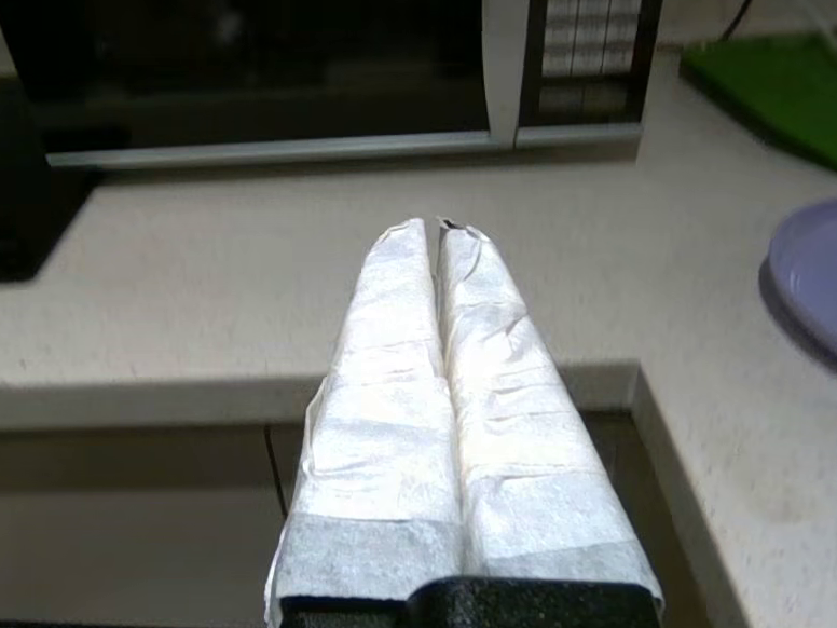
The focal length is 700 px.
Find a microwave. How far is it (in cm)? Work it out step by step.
Position in the image: (244, 26)
Edges: (2, 30), (655, 30)
Apparent span = 655 - 2 = 653 px
Physical span ~ 47.6 cm
Depth = focal length * physical span / apparent span = 700 * 47.6 / 653 = 51.0 cm
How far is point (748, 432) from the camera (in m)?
0.345
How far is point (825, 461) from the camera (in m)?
0.328
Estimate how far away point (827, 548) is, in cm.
29.2
